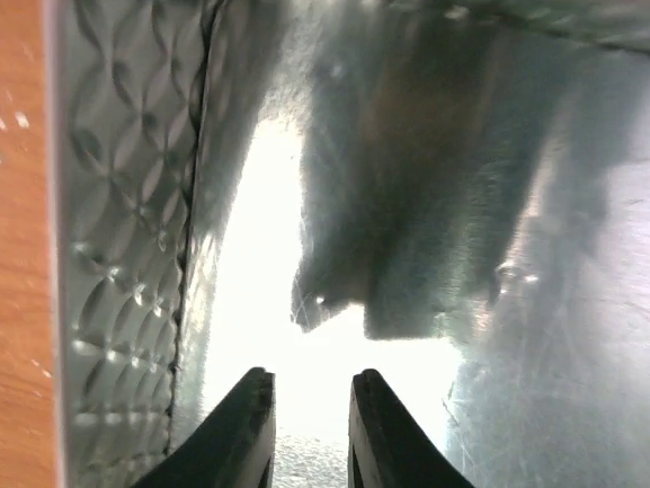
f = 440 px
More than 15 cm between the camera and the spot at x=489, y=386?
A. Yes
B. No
B. No
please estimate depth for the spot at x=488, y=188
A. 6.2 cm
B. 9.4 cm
B. 9.4 cm
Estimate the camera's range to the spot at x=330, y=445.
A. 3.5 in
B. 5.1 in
B. 5.1 in
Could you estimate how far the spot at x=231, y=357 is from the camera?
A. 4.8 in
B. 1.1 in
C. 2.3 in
A. 4.8 in
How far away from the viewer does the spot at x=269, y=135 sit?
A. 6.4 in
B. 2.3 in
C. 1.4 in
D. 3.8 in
D. 3.8 in
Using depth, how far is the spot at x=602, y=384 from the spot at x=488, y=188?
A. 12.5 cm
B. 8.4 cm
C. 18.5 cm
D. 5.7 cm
D. 5.7 cm
